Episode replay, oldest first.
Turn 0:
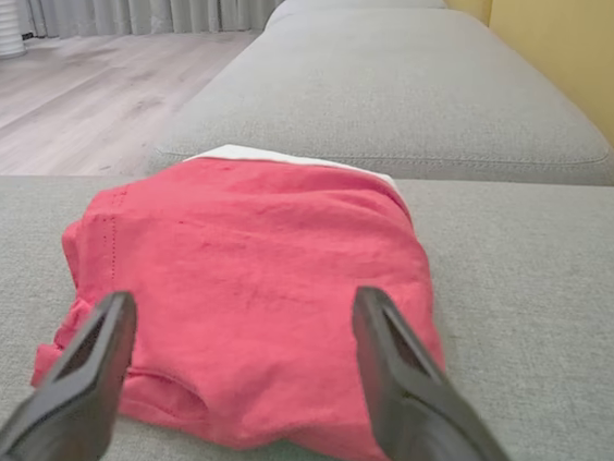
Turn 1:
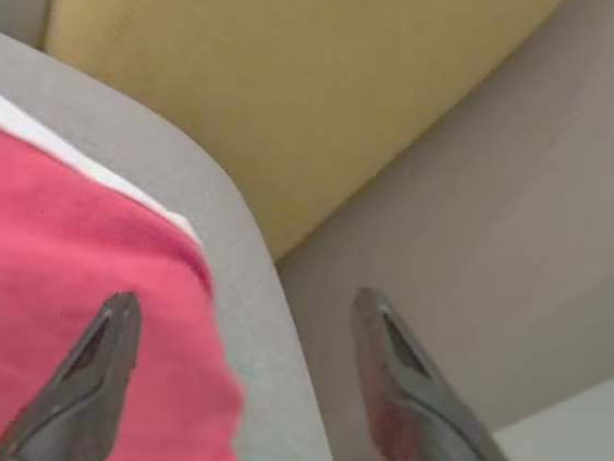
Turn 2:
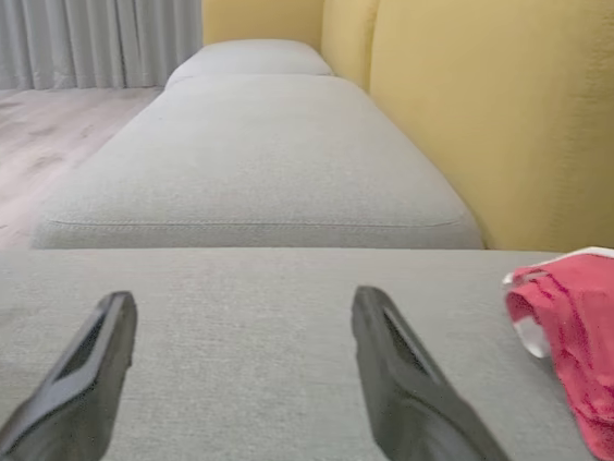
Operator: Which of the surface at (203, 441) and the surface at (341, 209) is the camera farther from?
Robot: surface at (341, 209)
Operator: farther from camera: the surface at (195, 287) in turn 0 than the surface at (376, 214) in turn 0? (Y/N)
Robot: N.
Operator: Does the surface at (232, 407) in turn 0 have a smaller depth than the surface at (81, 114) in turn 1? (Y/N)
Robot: Y.
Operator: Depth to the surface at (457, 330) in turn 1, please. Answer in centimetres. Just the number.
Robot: 47.2
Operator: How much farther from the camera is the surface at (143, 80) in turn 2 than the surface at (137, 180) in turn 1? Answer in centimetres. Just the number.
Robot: 333.2
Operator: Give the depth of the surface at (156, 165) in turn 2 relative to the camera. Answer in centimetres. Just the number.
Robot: 70.5
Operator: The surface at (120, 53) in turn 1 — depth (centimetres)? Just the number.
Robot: 37.6
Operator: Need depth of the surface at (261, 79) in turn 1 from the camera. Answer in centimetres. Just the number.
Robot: 40.1
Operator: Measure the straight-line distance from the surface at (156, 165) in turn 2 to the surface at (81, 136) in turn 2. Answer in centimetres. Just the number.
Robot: 187.0
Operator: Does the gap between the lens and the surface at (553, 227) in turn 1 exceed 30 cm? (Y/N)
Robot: Y.
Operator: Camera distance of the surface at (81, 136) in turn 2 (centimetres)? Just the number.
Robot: 235.0
